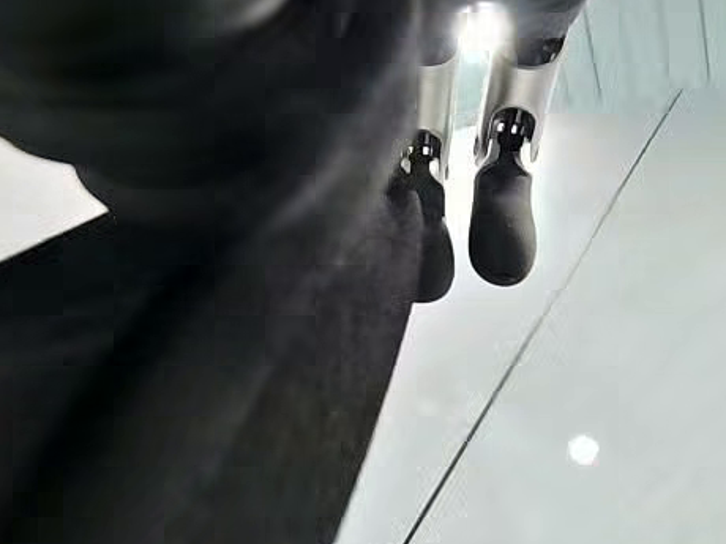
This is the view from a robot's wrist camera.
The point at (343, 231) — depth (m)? That's 0.08 m.
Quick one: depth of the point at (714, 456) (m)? It's 0.46 m away.
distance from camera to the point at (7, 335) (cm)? Depth: 6 cm.
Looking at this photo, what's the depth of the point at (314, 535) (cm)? About 7 cm from the camera.
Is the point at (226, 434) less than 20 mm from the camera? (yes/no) no
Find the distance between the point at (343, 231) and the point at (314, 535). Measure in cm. Around 4 cm, point to point.
